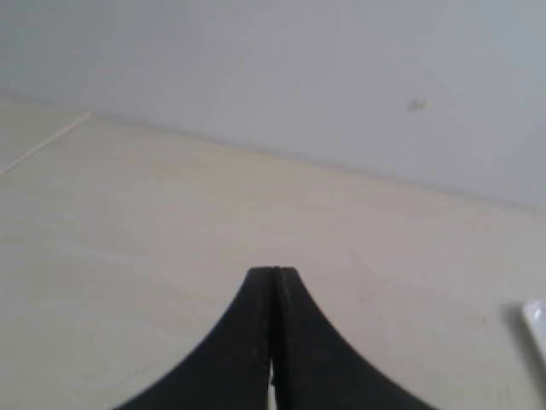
Question: Say whether pixel (74, 163) is located less than 30 centimeters from the camera that shot this. Answer yes or no.
Answer: no

Question: Which of these is closer to the viewer: pixel (133, 335) or pixel (126, 129)?
Answer: Pretty sure it's pixel (133, 335).

Question: Straight-line distance, pixel (421, 234) to pixel (462, 369), in cm? Roughly is fine.
Answer: Roughly 23 centimeters in a straight line.

Question: Pixel (74, 163) is how far from pixel (133, 335), in cm? Roughly is fine.
Answer: Roughly 32 centimeters in a straight line.

Question: Can you tell me whether pixel (217, 161) or pixel (462, 369) is closer to the camera?
Answer: Looks like pixel (462, 369).

Question: Pixel (126, 129) and pixel (313, 82): distance, in cm? Roughly is fine.
Answer: About 32 centimeters.

Question: What is the distance between the camera and pixel (313, 82), in cm? Roughly is fine.
Answer: The depth is 62 centimeters.

